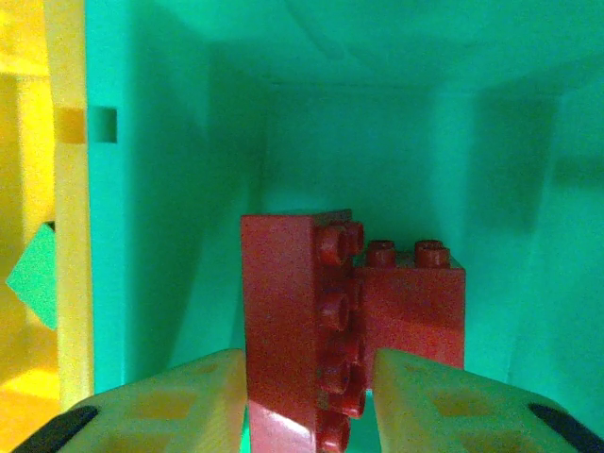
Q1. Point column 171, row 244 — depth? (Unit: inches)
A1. approx. 3.4 in

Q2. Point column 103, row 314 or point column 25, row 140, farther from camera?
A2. point column 25, row 140

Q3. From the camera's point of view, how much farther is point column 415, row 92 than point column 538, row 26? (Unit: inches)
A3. approx. 2.1 in

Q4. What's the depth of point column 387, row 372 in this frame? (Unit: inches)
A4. approx. 3.1 in

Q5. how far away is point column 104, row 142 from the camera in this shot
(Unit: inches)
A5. approx. 2.8 in

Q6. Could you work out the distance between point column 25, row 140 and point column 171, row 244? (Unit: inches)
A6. approx. 5.3 in

